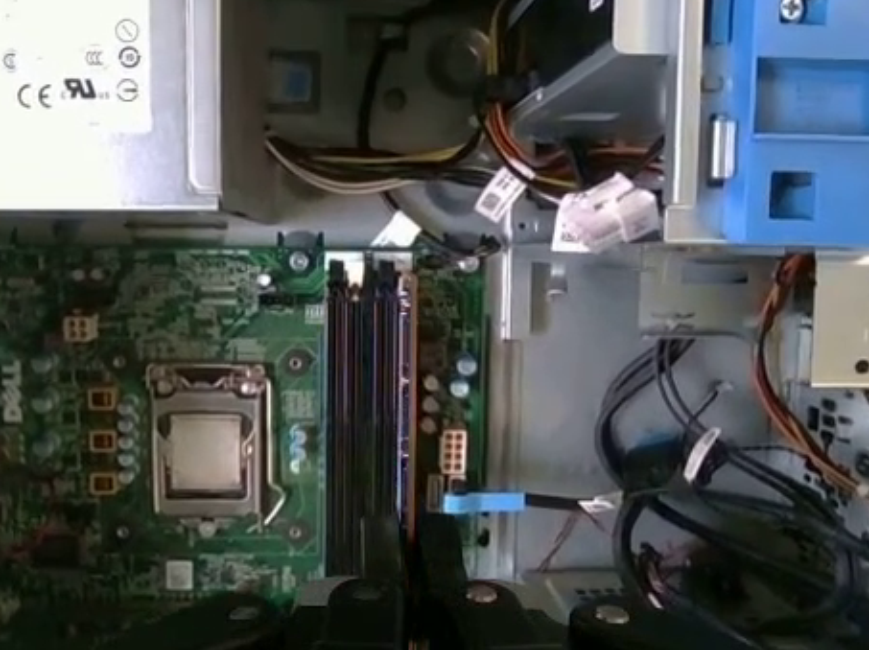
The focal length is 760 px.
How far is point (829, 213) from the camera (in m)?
0.170
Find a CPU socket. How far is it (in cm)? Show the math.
Position in the image: (208, 407)
Edges: (208, 365), (208, 516)
Apparent span = 516 - 365 = 151 px
Physical span ≈ 6.6 cm
Distance = focal length · physical span / apparent span = 760 · 6.6 / 151 = 33.2 cm
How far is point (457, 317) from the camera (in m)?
0.326
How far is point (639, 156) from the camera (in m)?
0.323
